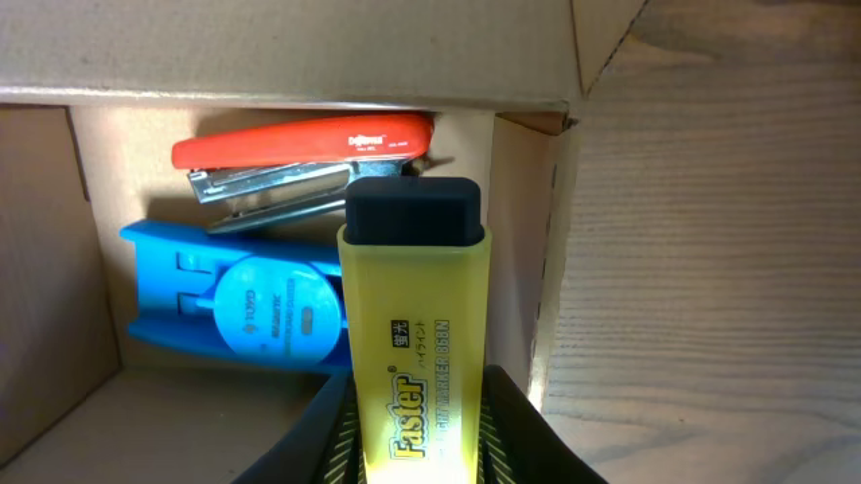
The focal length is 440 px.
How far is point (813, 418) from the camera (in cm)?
22.1
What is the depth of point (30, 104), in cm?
16.9
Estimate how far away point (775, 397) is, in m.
0.22
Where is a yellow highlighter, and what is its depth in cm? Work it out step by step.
Location: (413, 237)
Edges: (349, 330), (484, 330)
Size in the image = 484 - 349 = 135 px
Physical size: about 2.3 cm
Distance from the camera = focal length * physical size / size in the image = 440 * 2.3 / 135 = 7.5 cm
